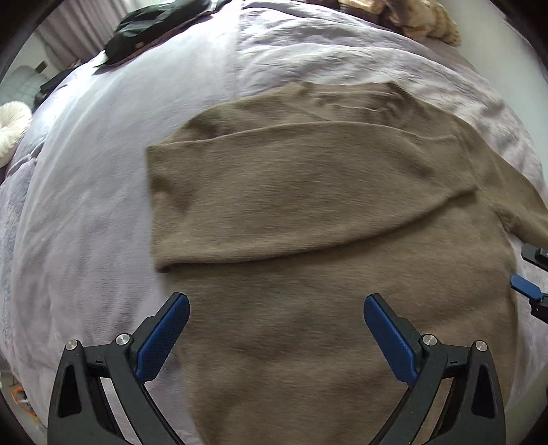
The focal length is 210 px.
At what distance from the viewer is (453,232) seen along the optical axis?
17.3 cm

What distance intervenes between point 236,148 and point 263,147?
2.8cm

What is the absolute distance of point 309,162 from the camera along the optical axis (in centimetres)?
19.6

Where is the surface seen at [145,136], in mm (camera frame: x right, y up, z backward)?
(-174, 127, -219)

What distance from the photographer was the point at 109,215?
19.7 centimetres

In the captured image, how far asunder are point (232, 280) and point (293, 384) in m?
0.107

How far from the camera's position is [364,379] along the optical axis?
14.1cm

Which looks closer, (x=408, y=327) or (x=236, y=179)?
(x=408, y=327)

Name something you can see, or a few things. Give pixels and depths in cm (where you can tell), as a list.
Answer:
- lilac blanket (85,205)
- dark garment (154,27)
- olive-brown sweater (308,239): 17.8 cm

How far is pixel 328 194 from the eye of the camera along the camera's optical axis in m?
0.188

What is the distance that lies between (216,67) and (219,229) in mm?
273

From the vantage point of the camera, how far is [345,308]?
0.163 meters

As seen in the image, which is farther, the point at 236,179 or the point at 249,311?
the point at 236,179

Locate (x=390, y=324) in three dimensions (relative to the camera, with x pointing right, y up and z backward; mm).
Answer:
(51, -41, -77)

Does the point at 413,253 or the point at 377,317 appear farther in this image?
the point at 413,253

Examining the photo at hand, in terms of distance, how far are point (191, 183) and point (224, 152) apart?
1.83 inches

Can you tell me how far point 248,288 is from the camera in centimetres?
16.9

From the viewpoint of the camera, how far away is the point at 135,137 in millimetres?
219
